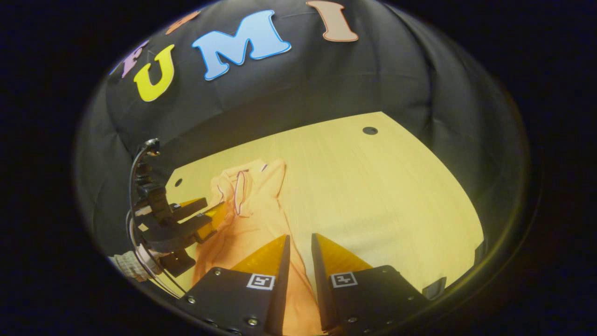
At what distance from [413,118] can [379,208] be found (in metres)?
0.594

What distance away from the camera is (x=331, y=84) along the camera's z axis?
0.495m

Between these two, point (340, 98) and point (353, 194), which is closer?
point (353, 194)

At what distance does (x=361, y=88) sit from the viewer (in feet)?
1.663

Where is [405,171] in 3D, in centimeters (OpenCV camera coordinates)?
(27.5, -0.2, 32.1)

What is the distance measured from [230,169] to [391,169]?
524 mm

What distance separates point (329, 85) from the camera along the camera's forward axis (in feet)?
1.640

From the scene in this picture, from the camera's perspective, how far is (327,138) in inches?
20.54

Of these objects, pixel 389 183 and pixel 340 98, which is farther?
pixel 340 98

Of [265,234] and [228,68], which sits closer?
[265,234]

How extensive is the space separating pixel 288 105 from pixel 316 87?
0.143 m

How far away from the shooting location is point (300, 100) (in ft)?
1.780

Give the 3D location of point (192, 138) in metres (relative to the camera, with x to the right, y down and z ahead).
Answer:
(-0.520, -0.185, 0.578)

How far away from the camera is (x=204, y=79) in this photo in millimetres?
394

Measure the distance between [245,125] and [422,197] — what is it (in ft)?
2.239

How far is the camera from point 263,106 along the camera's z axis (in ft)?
1.762

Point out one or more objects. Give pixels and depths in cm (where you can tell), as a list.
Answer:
- checked sleeve [128,265]
- table [373,196]: 30.0 cm

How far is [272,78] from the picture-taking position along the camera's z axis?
0.454 metres
